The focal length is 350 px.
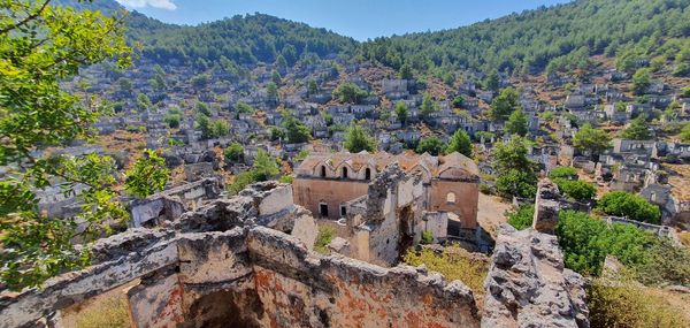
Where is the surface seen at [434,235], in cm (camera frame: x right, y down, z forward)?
(601, 481, 2352)

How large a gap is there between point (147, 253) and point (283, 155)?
5976 cm

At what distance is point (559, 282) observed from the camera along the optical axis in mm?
6648

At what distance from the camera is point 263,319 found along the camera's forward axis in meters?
10.0

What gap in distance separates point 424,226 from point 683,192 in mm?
42816

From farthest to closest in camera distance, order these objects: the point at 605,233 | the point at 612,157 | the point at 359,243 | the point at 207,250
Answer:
the point at 612,157 > the point at 605,233 > the point at 359,243 > the point at 207,250

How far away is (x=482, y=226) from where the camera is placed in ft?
105

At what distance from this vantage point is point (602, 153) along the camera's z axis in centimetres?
6094

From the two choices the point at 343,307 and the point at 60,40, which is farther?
the point at 343,307

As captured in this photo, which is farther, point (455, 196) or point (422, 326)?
point (455, 196)

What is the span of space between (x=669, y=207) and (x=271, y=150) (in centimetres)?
5820

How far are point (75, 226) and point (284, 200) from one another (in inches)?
389

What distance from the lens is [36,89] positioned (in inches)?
174

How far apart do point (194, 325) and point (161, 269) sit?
6.72 ft

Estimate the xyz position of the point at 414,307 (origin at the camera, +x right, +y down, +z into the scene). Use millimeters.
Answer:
(1475, 3048, 7395)

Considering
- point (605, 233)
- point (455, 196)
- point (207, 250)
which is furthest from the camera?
point (455, 196)

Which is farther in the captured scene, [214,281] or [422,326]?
[214,281]

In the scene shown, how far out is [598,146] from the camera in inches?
2386

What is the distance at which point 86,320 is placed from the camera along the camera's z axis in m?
10.9

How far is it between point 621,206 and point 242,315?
39.0m

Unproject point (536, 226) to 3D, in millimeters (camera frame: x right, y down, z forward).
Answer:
(7108, 2305, 12945)

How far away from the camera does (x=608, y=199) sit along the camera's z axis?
36.2m

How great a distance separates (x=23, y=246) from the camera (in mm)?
4621
